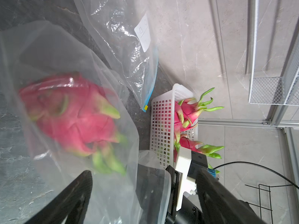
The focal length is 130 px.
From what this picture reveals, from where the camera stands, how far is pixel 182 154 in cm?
20.7

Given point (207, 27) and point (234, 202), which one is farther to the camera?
point (207, 27)

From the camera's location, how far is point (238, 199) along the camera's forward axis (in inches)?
2.81

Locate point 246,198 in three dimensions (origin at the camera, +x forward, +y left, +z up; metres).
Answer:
(0.710, -0.516, -0.431)

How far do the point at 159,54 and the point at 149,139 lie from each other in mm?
320

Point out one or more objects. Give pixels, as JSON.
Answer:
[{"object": "clear zip-top bag", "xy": [48, 50]}]

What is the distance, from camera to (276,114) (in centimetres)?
65.2

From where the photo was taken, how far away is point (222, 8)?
328 mm

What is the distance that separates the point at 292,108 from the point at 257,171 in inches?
13.87

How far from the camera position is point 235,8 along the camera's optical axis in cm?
32.3

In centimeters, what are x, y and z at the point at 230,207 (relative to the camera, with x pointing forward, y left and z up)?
(6.6, -4.0, -4.5)

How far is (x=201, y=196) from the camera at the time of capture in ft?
0.315

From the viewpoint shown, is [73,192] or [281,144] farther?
[281,144]

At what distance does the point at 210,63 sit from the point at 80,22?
1.477ft

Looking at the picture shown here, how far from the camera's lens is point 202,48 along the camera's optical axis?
17.45 inches

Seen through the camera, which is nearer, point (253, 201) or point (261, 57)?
point (261, 57)

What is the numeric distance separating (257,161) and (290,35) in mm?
640

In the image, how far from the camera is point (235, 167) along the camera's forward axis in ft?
2.584
